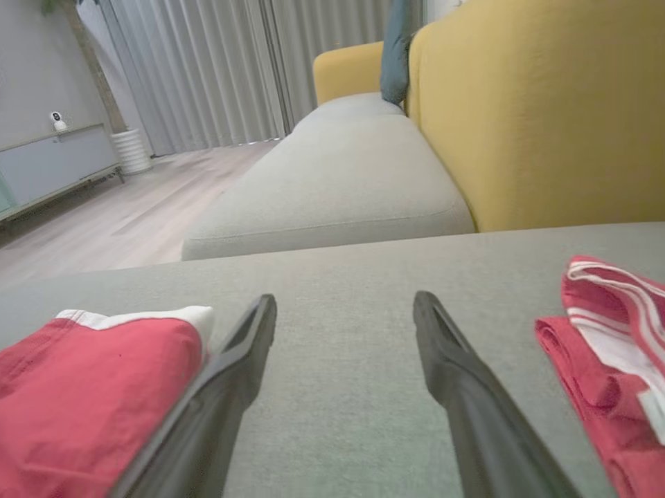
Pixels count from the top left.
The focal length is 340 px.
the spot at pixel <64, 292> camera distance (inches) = 17.7
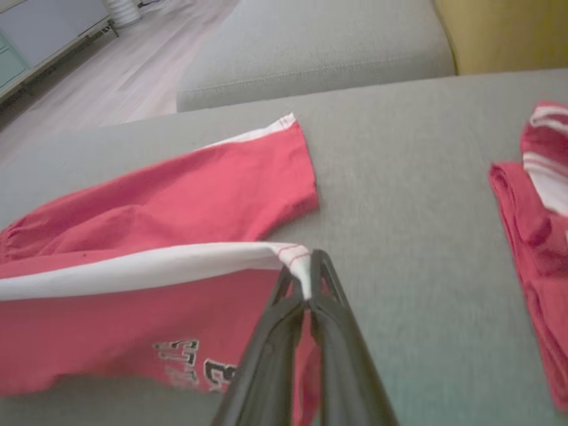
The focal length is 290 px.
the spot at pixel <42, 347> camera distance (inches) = 6.7
